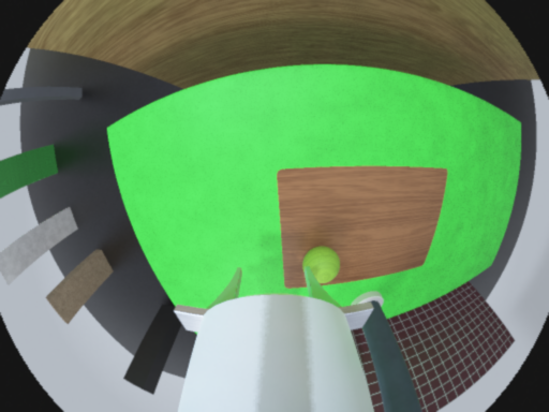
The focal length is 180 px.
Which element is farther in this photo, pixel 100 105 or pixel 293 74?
pixel 100 105

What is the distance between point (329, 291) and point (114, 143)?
1.885ft

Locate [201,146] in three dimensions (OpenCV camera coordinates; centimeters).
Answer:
(-11.8, -9.6, 26.9)

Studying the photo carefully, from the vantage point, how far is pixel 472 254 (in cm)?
35.0

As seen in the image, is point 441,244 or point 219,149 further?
point 441,244

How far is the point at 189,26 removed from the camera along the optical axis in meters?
0.220

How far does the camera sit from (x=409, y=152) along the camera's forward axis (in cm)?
25.9

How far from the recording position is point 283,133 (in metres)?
0.260

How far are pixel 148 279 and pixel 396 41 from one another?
2.127 meters

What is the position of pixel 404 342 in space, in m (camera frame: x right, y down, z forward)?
(0.512, 0.538, 0.445)

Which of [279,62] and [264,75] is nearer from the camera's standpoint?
[264,75]

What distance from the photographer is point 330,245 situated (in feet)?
1.075

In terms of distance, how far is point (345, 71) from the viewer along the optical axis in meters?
0.218

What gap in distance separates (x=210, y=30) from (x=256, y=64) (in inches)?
11.79

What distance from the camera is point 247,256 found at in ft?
1.124

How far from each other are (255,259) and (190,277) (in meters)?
0.173

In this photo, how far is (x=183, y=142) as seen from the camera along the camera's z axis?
26.6 cm
